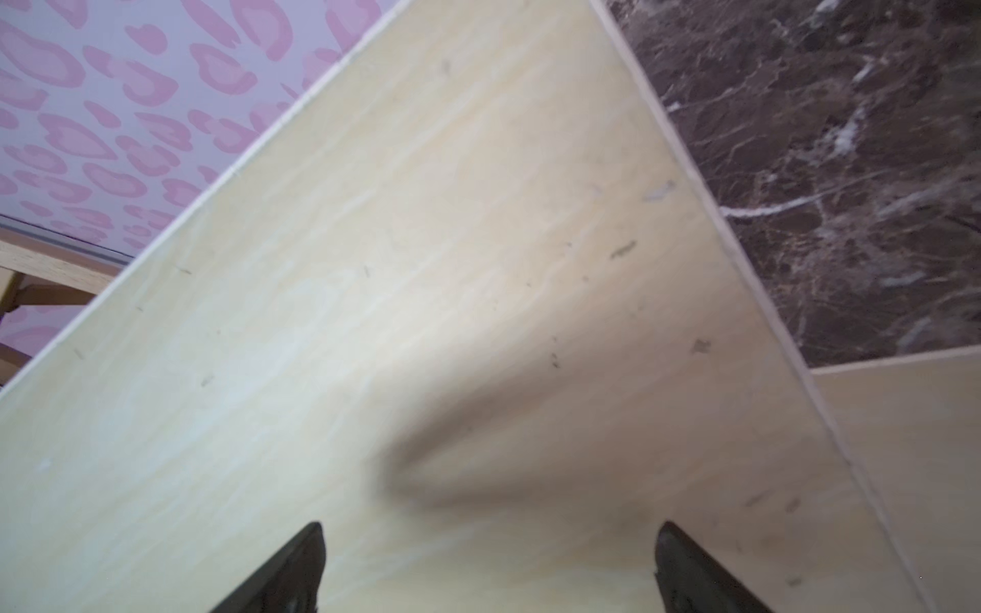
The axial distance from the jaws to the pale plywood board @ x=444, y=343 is 2.2 cm.
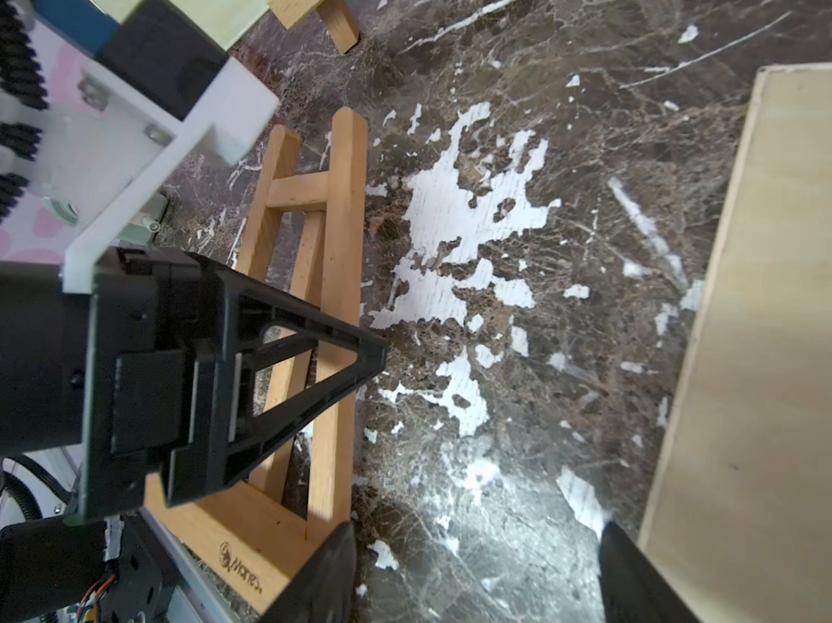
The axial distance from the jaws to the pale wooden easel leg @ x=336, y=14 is 27.3 cm.
